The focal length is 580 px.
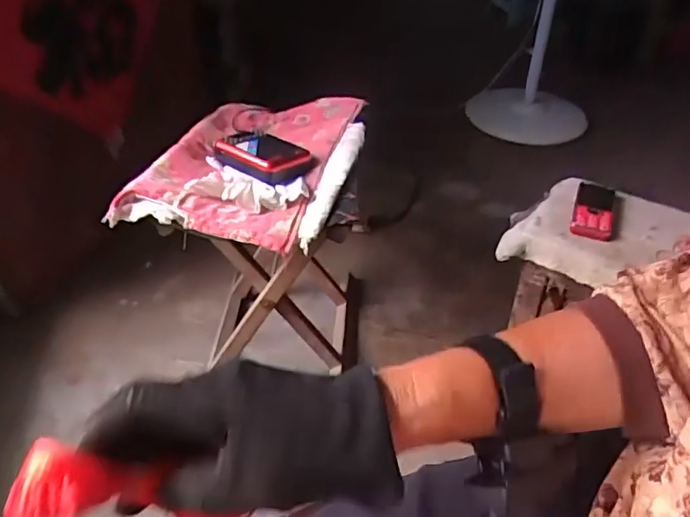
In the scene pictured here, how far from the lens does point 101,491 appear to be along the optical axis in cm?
26.8

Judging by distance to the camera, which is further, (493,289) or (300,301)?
(300,301)

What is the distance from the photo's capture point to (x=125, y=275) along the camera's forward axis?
3.730 ft

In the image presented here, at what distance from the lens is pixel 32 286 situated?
1.05m

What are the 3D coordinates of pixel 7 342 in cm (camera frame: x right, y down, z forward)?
(-59.2, 14.9, 106.6)

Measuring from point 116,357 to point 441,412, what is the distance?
836 millimetres

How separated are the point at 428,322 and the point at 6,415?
780 mm

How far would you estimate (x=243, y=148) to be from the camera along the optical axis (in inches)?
30.80

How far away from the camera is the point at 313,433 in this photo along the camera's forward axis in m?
0.27

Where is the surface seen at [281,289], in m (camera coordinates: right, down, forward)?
(-0.091, 0.045, 0.847)

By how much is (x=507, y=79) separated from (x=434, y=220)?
528mm

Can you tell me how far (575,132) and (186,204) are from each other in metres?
1.18

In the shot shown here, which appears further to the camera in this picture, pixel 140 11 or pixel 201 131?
pixel 140 11

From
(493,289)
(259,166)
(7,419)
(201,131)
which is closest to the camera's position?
(259,166)

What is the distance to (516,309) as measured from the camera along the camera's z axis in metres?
0.85

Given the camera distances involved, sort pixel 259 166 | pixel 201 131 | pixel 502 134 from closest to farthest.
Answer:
pixel 259 166, pixel 201 131, pixel 502 134

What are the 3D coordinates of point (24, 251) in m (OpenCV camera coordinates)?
(-0.533, -0.012, 1.011)

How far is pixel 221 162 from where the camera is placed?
0.81 meters

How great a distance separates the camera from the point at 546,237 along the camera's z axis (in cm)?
77.1

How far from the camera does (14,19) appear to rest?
950 mm

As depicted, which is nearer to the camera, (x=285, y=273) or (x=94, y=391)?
(x=285, y=273)

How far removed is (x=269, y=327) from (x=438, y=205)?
0.57 meters

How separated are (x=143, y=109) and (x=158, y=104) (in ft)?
0.11
